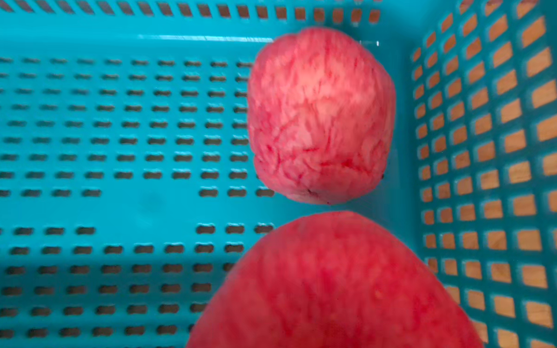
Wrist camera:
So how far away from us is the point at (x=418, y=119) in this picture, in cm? Estimated at 16.2 cm.
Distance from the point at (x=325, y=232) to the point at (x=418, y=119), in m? I'd say 0.124 m.
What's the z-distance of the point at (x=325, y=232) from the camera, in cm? It's 6.5 cm away.
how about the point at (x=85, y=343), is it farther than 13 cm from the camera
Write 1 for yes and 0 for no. 1
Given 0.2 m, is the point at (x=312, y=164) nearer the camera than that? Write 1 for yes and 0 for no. 1
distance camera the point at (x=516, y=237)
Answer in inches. 3.8 in, roughly.
